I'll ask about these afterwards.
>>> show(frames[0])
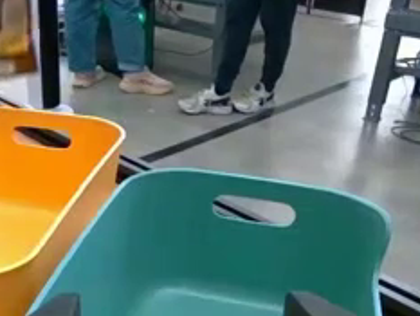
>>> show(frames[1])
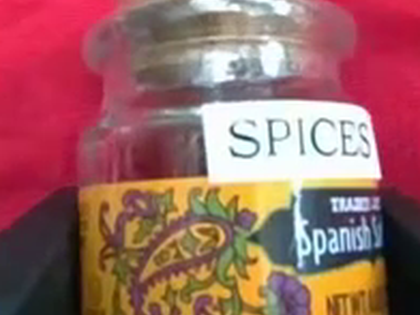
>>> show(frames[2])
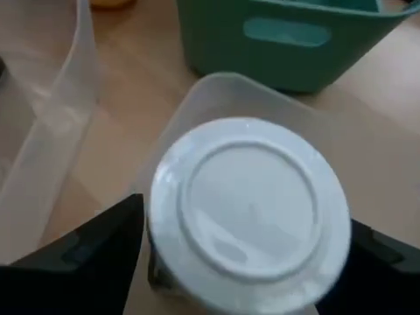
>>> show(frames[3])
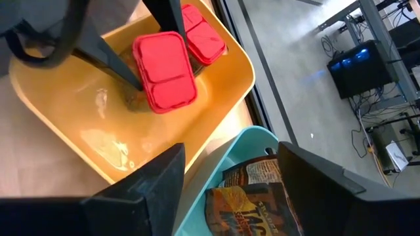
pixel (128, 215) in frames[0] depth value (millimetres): 349
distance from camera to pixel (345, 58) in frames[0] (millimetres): 4449
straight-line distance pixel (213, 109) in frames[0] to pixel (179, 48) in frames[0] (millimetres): 1219
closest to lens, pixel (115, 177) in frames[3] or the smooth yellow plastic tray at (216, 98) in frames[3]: pixel (115, 177) in frames[3]
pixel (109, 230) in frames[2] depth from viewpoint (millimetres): 70
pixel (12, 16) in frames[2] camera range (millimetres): 226
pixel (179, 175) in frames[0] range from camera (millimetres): 363
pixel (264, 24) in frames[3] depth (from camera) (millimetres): 2115
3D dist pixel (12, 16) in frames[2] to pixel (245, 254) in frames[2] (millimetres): 277
